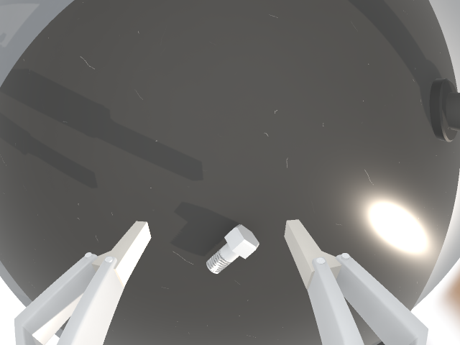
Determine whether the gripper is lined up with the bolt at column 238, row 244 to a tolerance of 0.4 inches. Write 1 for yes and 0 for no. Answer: 0
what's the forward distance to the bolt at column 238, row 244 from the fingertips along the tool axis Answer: Approximately 0.3 inches
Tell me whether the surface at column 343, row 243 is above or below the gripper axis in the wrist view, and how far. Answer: Down 2.1 inches
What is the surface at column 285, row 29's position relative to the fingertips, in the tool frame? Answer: Right 2.1 inches / up 5.9 inches / forward 1.5 inches
